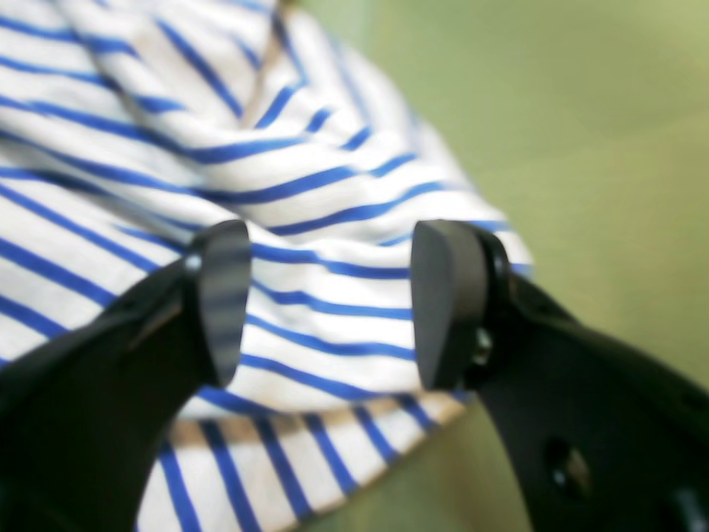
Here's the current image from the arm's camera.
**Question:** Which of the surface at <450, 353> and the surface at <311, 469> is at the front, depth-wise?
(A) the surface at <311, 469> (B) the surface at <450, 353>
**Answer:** B

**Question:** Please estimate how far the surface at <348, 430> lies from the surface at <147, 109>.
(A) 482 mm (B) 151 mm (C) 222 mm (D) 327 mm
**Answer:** B

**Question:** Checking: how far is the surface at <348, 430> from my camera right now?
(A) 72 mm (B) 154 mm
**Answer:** B

